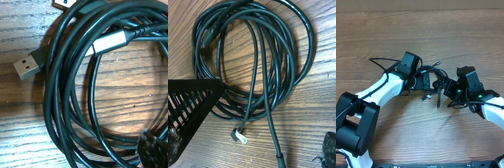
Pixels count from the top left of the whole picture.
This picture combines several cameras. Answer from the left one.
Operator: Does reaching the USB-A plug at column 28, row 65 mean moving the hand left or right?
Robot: Left.
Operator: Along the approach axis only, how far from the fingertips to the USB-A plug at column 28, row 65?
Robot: Around 0.014 m.
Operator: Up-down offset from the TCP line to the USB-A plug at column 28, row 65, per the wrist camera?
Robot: 0.043 m up.
